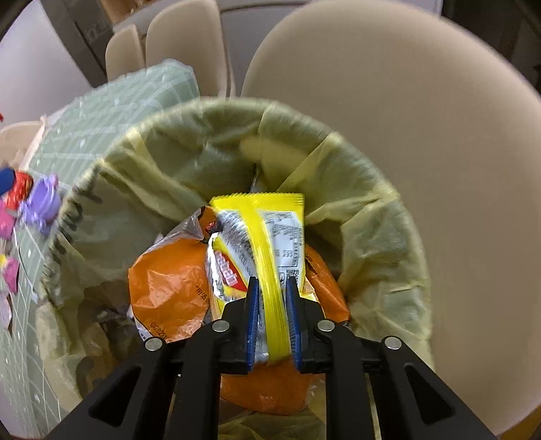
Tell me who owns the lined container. Can't tell from the photo
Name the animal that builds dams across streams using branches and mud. Beavers build dams across streams using branches and mud.
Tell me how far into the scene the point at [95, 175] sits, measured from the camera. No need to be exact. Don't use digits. five inches
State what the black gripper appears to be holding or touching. A yellow and white wrapper
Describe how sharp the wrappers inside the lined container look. Fairly sharp, slightly soft
